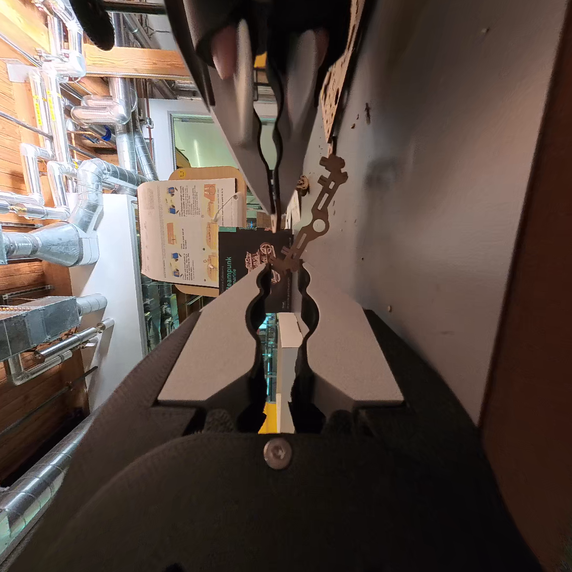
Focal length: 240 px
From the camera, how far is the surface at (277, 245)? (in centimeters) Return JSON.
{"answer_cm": 55.4}
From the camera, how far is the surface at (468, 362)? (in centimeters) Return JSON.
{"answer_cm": 6.1}
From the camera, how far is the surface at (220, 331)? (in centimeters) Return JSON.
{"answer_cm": 8.6}
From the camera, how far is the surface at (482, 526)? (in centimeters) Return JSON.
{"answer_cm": 4.4}
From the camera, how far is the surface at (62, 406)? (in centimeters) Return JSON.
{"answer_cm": 306.6}
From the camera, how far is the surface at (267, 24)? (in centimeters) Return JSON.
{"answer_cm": 10.6}
